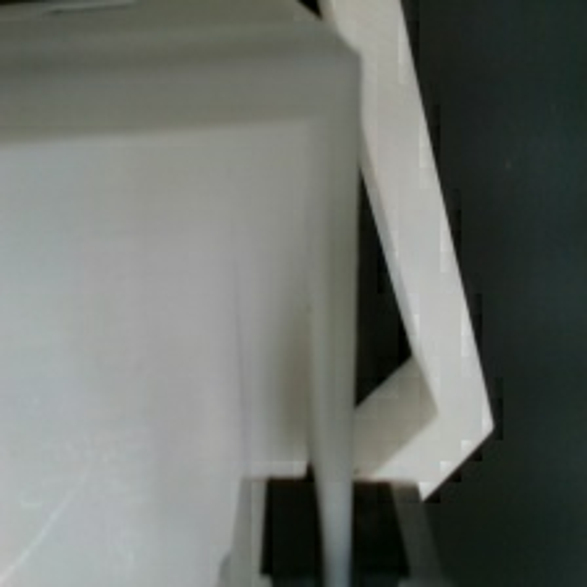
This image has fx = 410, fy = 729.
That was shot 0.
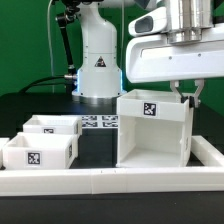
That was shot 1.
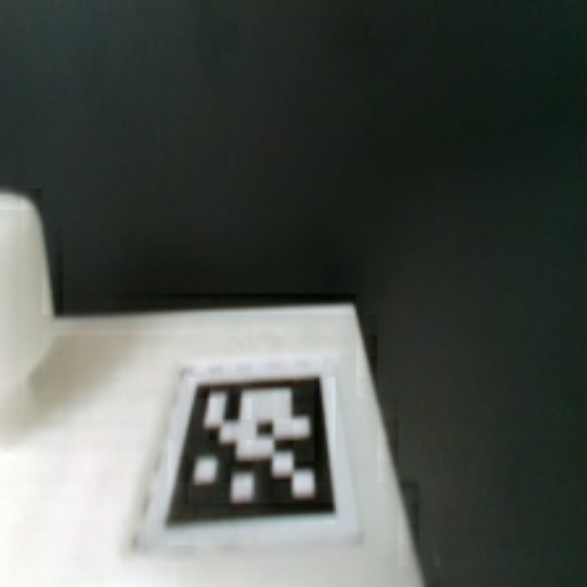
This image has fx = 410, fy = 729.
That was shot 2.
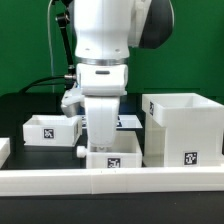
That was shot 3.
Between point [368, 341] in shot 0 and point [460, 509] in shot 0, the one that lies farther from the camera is point [460, 509] in shot 0.
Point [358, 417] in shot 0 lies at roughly 7.7 in from the camera.
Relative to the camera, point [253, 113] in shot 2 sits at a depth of 3.5 in.
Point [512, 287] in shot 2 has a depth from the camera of 4.0 in.
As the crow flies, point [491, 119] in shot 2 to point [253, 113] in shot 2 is 2.1 in.
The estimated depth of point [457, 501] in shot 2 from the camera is 4.4 in.
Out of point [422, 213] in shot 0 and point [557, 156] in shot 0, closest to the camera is point [422, 213] in shot 0.
